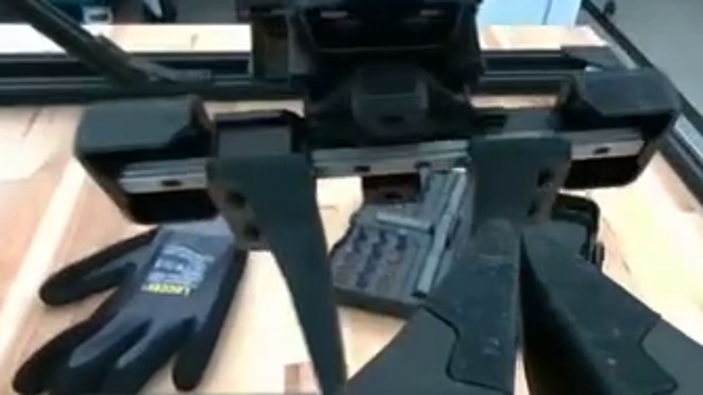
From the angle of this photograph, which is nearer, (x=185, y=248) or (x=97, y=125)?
(x=97, y=125)

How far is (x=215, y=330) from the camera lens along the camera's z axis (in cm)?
44.8

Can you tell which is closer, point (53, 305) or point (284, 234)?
point (284, 234)

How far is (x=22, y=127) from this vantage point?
0.651 m

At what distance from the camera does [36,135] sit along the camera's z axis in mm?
642

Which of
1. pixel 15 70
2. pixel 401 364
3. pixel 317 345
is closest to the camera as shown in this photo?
pixel 401 364

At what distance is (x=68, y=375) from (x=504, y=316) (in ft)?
1.277

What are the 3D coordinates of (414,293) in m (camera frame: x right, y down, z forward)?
(0.044, 0.063, 0.462)

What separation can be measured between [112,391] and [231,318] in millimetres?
85

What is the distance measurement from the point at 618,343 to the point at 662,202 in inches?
22.05

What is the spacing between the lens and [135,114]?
0.206m

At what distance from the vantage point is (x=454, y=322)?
2.83 inches

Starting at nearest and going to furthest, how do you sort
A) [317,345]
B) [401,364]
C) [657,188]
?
[401,364], [317,345], [657,188]

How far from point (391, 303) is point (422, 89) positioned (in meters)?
0.280

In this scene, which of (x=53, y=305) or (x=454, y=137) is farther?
(x=53, y=305)

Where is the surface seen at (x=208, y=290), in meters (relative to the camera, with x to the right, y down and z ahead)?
(-0.091, 0.060, 0.471)

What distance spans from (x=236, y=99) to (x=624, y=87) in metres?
0.531

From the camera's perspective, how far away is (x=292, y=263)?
19.9 centimetres

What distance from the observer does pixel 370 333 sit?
18.07 inches

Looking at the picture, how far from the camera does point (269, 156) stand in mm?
198

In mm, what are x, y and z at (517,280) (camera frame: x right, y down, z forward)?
(21, 11, 85)

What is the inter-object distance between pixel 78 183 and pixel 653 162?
1.660ft

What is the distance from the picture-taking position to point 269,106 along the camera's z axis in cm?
69.2
